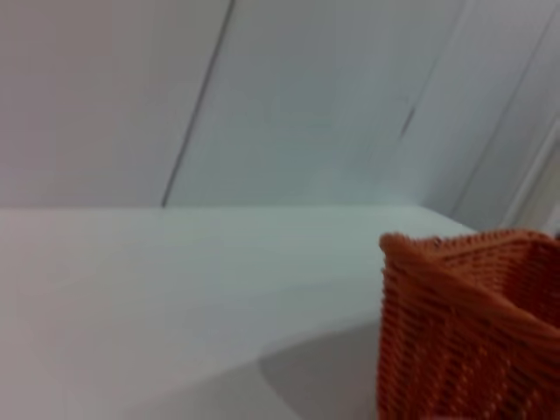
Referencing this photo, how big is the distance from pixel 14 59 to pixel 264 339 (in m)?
0.236

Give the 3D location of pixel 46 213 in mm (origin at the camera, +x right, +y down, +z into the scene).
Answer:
(-169, 1, 399)

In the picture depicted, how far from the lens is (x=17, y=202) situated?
0.382 meters

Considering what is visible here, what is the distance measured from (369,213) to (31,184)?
1.588ft

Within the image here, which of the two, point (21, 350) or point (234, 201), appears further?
point (234, 201)

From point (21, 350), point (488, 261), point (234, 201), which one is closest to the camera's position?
point (21, 350)

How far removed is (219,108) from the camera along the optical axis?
469 mm

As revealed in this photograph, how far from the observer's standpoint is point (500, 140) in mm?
1046

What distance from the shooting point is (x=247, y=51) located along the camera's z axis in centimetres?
46.1

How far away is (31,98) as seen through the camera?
1.158ft

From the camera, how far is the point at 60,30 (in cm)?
34.6

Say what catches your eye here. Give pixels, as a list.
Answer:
- orange basket [464,325]

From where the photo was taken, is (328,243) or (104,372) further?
(328,243)

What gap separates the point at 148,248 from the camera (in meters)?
0.406

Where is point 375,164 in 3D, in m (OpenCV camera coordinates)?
(0.138, -0.065, 0.725)

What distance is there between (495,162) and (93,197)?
89.1 cm

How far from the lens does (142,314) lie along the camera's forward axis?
12.66 inches

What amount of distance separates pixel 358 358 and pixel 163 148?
230 mm
